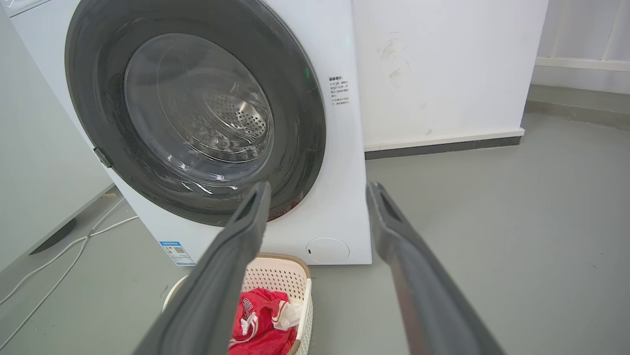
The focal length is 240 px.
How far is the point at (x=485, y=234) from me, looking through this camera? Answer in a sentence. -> I'd say 71.0 centimeters.
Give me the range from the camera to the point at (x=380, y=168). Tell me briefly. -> Approximately 108.7 centimeters.
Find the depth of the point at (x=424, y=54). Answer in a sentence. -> The point at (x=424, y=54) sits about 88.7 centimeters away.
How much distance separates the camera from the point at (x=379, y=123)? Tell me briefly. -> Maybe 105.1 centimeters.
